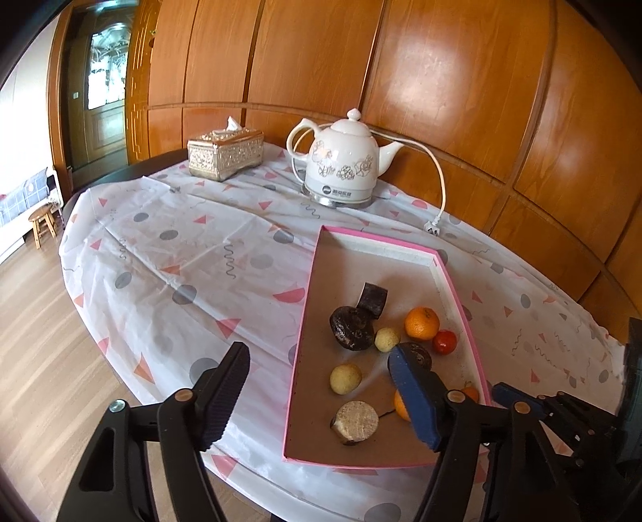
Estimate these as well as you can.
The point at (449, 370) sits 226 millimetres from the camera.
Going straight from the point at (343, 117) to the point at (321, 275) covers 438 millimetres.
Relative to the camera, the point at (343, 117) is deeper than the point at (344, 149) by 104 millimetres.
The point at (357, 218) has a depth from the camera of 416 millimetres.
Of the point at (313, 329) and the point at (321, 275), the one in front from the camera's view is the point at (313, 329).
